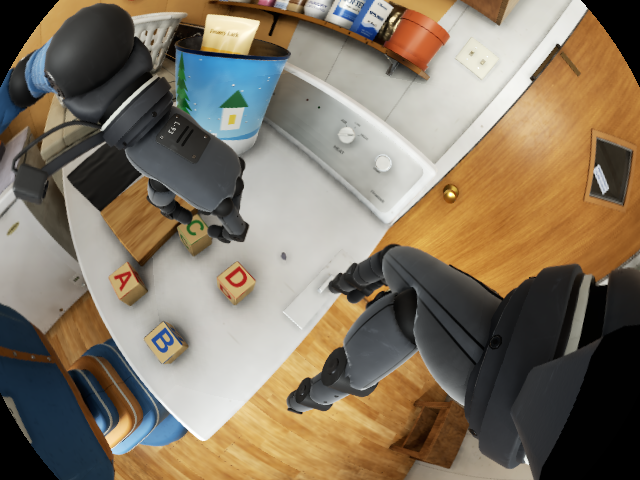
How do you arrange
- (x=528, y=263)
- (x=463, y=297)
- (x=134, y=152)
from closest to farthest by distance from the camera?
(x=463, y=297) < (x=134, y=152) < (x=528, y=263)

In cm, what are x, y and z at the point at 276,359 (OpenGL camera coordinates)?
(-6.1, -16.9, -26.5)

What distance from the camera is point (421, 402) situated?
3.520 feet

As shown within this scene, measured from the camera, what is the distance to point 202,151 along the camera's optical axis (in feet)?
0.455

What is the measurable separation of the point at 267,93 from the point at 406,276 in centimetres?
40.9

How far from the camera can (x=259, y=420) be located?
79.5 centimetres

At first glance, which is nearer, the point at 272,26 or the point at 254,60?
the point at 254,60

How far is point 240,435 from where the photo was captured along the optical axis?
0.710 m

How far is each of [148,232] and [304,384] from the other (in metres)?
0.309

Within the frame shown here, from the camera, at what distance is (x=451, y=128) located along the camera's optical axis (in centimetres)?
58.5

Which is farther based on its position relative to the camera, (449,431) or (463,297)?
(449,431)

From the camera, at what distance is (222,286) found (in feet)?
0.838

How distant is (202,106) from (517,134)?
89.2 cm

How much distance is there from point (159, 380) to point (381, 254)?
12.24 inches

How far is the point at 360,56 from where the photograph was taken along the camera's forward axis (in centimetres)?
60.2

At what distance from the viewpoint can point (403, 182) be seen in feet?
1.422

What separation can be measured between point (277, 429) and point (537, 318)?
1.276 meters

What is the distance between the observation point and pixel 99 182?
0.256 metres

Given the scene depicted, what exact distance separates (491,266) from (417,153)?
72.8 centimetres

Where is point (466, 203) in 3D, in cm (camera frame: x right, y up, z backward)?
(57.8, 14.4, -69.8)

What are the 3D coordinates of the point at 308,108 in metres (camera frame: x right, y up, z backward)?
(-0.028, 0.325, -0.459)

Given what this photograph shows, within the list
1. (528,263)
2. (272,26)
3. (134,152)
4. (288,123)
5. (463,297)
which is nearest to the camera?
(463,297)
